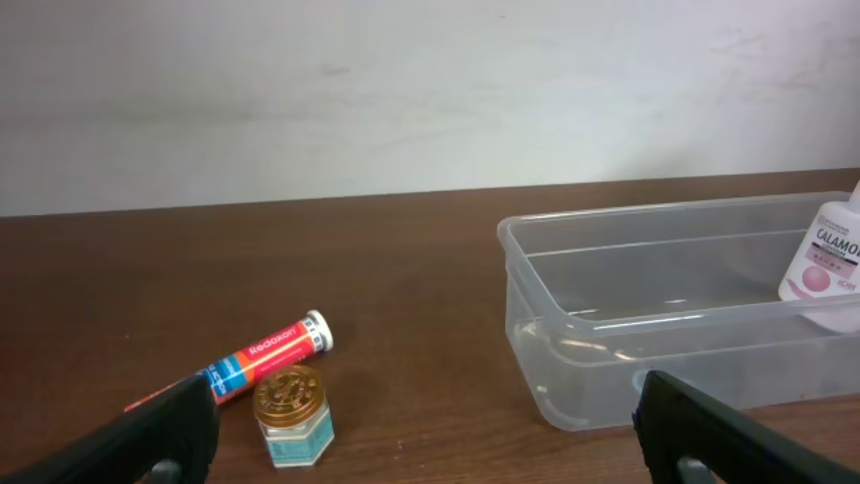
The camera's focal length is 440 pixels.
Q1. Relative to the bottle near (832, 256), is the gripper on the right or the left in this photo?
A1. Left

Q2. For the bottle near (832, 256), the stationary target, which direction must the tube near (262, 359) be moved horizontally in the image?
A2. Right

Q3. If the tube near (262, 359) were slid to the bottle near (832, 256), which way would it move in the image, down or up?
A3. Up

